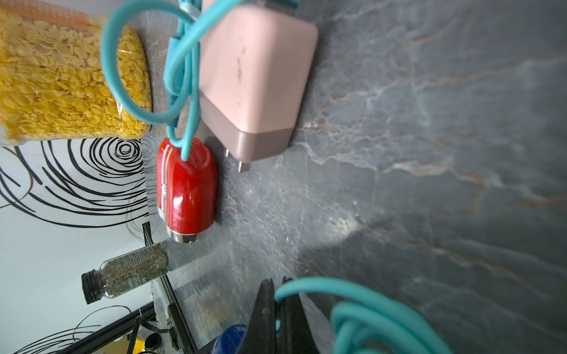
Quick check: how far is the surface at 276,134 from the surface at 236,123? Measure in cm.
1.6

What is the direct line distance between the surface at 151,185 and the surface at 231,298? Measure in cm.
26.6

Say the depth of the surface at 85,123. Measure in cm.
22.0

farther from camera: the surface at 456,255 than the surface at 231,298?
no

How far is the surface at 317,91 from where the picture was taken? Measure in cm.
7.5

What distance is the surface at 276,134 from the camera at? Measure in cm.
7.6

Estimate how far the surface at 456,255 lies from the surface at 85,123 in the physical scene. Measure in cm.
31.7

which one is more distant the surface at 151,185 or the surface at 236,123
surface at 151,185

